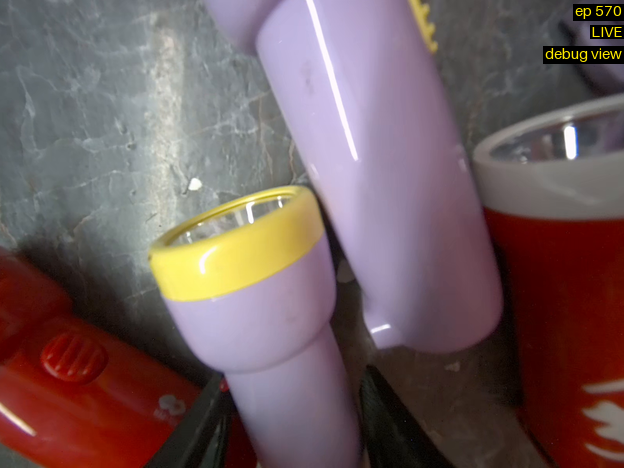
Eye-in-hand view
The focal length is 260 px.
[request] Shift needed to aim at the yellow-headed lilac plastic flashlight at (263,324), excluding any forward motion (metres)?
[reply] Left by 0.006 meters and up by 0.045 meters.
